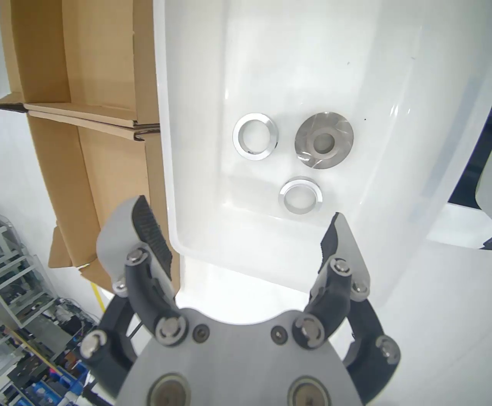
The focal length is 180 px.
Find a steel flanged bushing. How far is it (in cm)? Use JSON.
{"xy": [325, 137], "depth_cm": 17.3}
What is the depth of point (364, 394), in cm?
5.1
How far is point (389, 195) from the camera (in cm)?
19.0
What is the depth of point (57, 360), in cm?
246.4
